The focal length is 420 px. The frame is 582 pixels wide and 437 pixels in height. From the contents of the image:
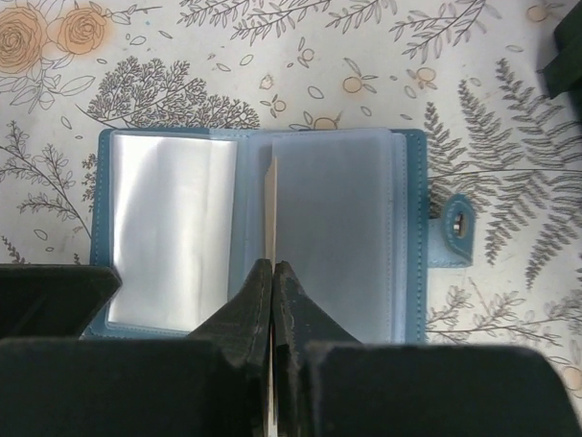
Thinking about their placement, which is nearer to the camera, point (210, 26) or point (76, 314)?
point (76, 314)

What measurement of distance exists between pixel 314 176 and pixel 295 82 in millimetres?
54

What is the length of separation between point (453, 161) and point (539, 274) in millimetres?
60

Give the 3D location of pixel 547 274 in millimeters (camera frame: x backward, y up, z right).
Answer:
(-180, -24, 109)

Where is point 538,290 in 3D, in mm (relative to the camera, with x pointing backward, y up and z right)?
(-179, -31, 106)

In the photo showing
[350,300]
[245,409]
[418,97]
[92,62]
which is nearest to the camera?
[245,409]

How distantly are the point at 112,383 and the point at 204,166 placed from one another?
0.166m

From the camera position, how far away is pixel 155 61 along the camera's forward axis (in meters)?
0.210

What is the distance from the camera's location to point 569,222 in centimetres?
18.1

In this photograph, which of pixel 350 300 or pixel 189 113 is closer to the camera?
pixel 350 300

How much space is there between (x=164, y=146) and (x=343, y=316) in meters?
0.112

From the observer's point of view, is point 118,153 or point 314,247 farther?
point 118,153

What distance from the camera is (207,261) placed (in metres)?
0.189

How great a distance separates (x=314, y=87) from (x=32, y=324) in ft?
0.521

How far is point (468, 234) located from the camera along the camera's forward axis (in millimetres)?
184

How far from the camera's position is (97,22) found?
8.51 inches

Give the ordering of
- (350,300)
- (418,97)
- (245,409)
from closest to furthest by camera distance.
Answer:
(245,409) → (350,300) → (418,97)

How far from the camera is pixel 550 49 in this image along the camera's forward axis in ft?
0.621

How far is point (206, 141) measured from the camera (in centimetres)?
19.2

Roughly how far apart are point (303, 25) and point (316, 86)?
0.032 metres

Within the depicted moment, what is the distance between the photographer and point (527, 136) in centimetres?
18.6

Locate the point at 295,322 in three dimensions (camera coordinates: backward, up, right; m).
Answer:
(-0.090, -0.022, 0.001)

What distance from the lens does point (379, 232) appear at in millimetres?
171
